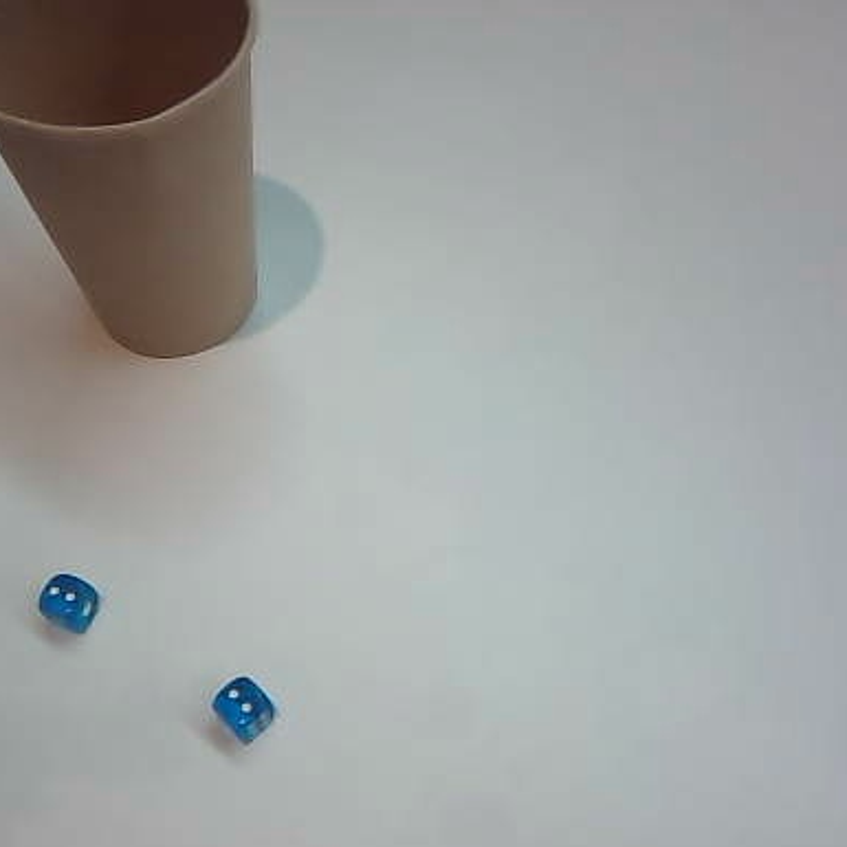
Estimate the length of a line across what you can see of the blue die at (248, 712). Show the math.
Real size ≈ 1.4 cm
Edge pixels: (223, 687), (265, 729)
Size in the image = √((265 - 223)² + (729 - 687)²) = 59 px
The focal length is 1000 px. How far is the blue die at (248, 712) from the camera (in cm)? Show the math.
Distance = focal length · real size / size in the image = 1000 · 1.4 / 59 = 23.7 cm
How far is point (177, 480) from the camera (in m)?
0.29
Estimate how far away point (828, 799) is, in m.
0.23
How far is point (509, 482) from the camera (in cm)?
27.7
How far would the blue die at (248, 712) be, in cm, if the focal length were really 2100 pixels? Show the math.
Distance = focal length · real size / size in the image = 2100 · 1.4 / 59 = 49.8 cm
